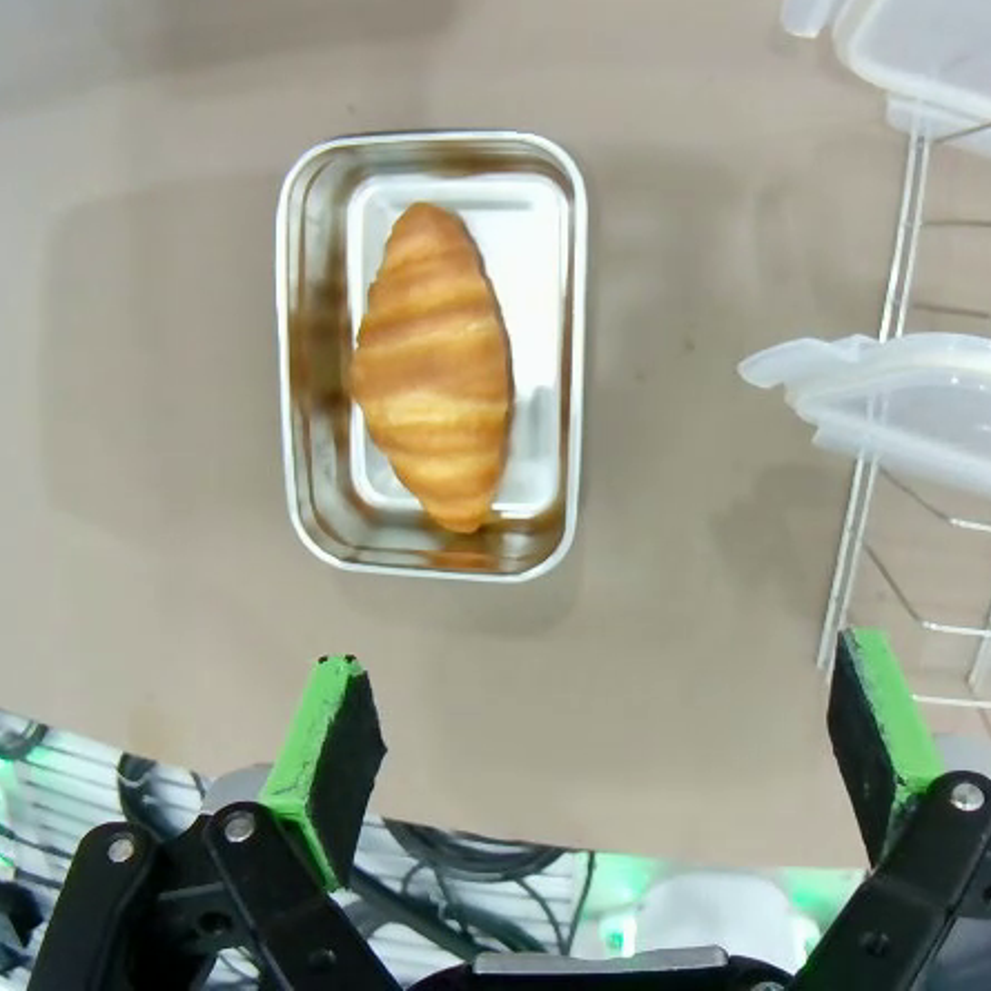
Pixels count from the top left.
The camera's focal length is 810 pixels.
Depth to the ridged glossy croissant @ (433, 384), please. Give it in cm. Around 32.9 cm
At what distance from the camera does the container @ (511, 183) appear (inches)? Around 13.8 in
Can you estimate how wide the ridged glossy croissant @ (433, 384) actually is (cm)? Around 6.8 cm
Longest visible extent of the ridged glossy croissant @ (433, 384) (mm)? Around 138 mm
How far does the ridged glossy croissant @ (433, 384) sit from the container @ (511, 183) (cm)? Around 10.1 cm
